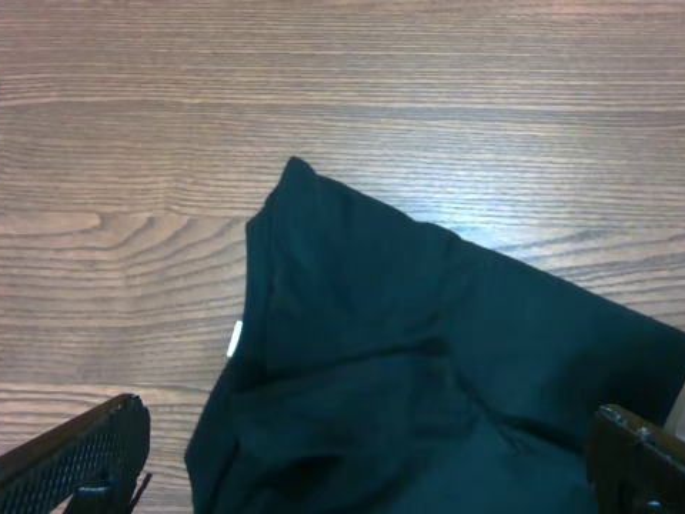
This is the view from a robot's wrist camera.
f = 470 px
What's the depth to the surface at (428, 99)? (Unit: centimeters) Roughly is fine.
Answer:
35 centimeters
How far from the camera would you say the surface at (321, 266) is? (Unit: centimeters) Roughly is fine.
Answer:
33 centimeters
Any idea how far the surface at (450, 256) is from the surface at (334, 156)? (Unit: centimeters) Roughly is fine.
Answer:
11 centimeters
